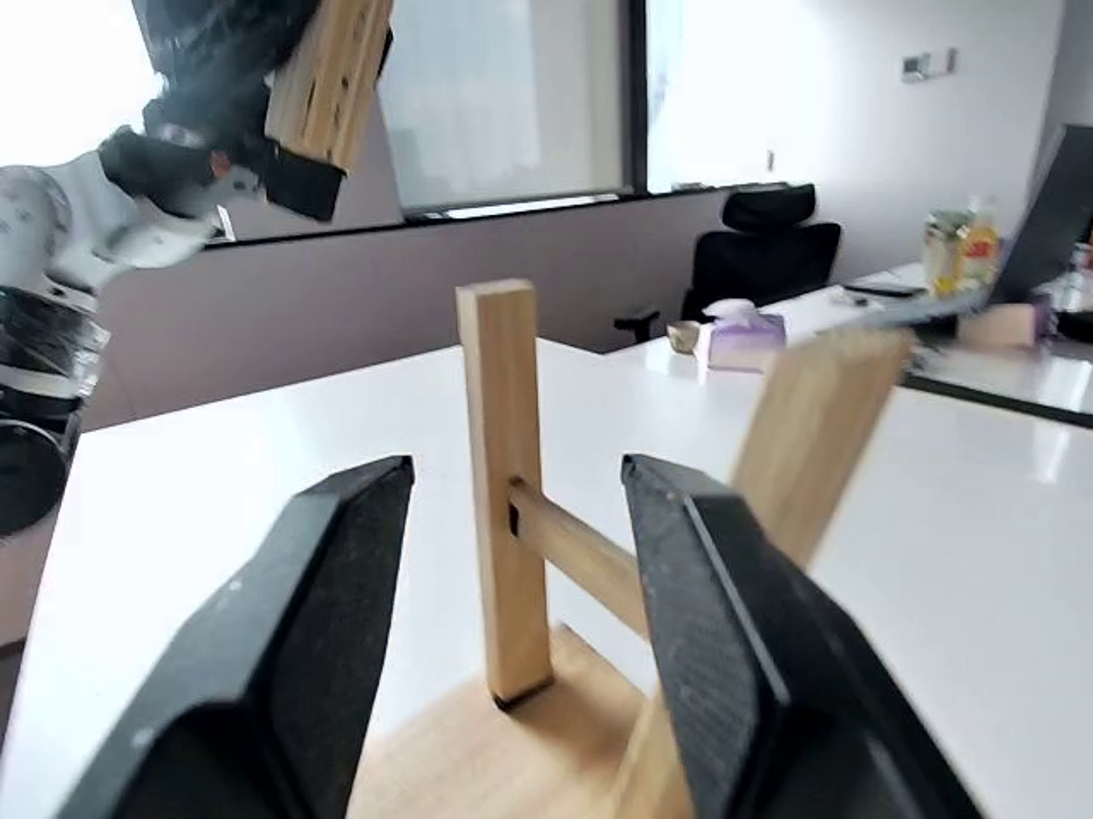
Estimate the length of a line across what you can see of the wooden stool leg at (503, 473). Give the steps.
Real span ≈ 20.9 cm
Edges: (495, 284), (514, 704)
Span in the image = √((514 − 495)² + (704 − 284)²) = 420 px
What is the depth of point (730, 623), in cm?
5.9
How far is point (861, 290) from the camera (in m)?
1.044
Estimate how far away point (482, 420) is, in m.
0.236
